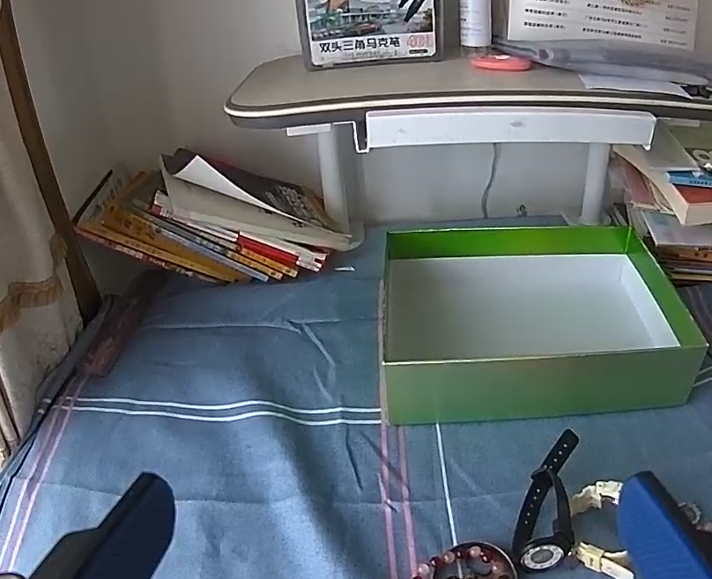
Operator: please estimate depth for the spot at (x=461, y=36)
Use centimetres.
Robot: 54.4 centimetres.
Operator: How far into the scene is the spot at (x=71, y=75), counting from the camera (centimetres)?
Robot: 57.5 centimetres.
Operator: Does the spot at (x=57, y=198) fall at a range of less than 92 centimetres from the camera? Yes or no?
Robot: Yes.
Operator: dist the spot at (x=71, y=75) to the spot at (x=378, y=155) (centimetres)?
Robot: 42.5 centimetres.
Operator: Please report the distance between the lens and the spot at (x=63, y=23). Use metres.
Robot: 0.542 metres.
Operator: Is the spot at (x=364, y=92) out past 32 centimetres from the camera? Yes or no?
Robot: Yes.
